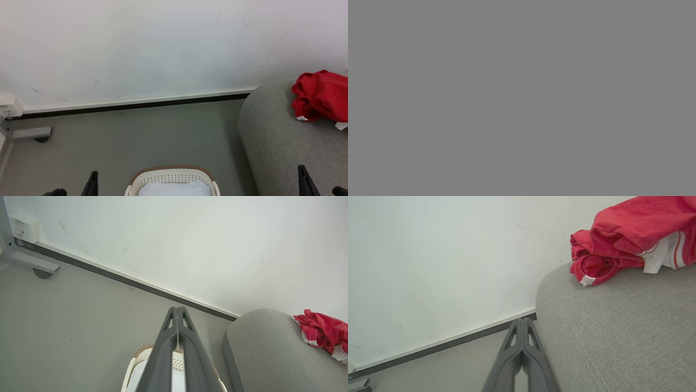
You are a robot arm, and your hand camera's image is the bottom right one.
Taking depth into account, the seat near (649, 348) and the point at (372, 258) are 841 millimeters apart.
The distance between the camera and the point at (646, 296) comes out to 240 millimeters.
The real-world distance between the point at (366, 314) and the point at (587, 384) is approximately 912 millimeters.
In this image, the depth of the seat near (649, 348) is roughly 183 millimeters.
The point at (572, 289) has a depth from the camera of 342 millimeters.
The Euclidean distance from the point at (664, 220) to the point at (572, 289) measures 172 millimeters.
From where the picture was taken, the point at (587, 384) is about 208 millimeters away.
